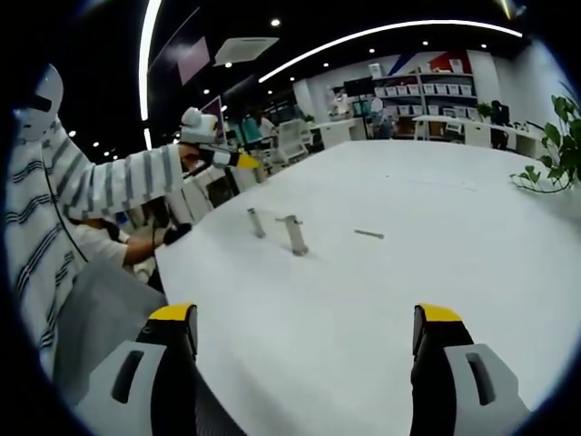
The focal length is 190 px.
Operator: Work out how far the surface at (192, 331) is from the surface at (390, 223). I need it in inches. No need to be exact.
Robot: 13
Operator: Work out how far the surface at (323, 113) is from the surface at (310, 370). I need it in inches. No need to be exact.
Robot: 240
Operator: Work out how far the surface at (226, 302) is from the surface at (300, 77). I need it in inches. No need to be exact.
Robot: 258
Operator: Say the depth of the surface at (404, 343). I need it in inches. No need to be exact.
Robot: 6
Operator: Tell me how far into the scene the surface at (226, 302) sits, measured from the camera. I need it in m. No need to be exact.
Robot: 0.25
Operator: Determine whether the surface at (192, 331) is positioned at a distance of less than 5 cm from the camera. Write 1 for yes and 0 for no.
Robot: 0
